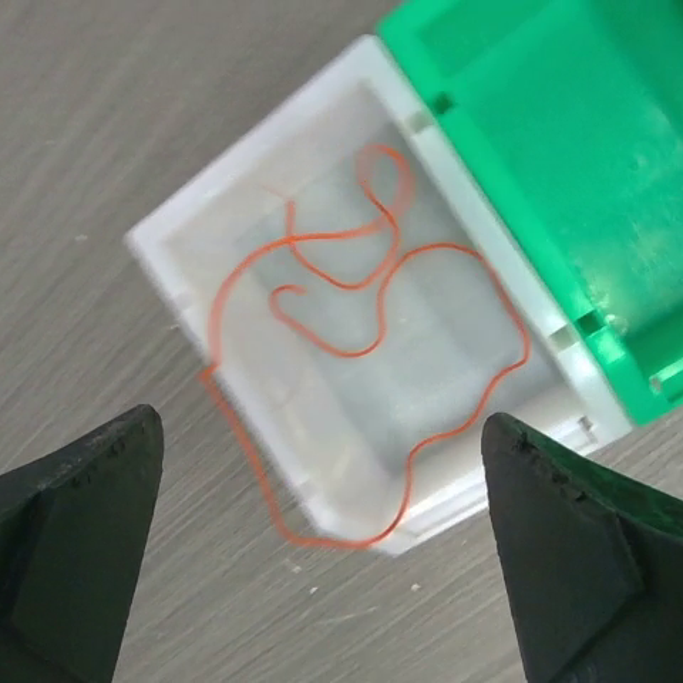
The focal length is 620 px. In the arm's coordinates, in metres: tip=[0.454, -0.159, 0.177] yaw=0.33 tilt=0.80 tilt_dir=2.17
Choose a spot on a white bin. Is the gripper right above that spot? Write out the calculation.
White bin: pixel (336, 413)
Spot straight below the gripper: (407, 347)
Gap right in the image ≈ -0.034 m
Gap up in the image ≈ -0.035 m
Image right, in the arm's axes = (cos(yaw), sin(yaw)) = (cos(0.33), sin(0.33)) = (0.946, 0.324)
Image up, in the arm's axes = (-sin(yaw), cos(yaw)) = (-0.324, 0.946)
Move = gap right × image right + gap up × image up = -0.034 × (0.946, 0.324) + (-0.035) × (-0.324, 0.946) = (-0.021, -0.044) m
Target = tip + move = (0.454, -0.159) + (-0.021, -0.044) = (0.433, -0.203) m
Distance to move = √((-0.021)² + (-0.044)²) = 0.049 m
Lined up (within 0.02 m)? 0.049 ≥ 0.02, so no
